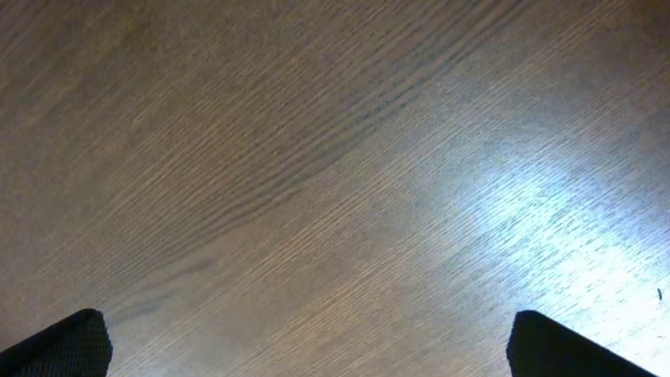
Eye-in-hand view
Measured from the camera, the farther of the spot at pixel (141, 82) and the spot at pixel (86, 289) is the spot at pixel (86, 289).
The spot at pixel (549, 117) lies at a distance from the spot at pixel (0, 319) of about 38 centimeters.
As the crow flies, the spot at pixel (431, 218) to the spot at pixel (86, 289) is 23 centimeters.
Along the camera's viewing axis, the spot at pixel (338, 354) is 30 centimeters out.
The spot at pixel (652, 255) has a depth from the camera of 29 centimeters.
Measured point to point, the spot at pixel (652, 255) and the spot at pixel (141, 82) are 34 centimeters apart.
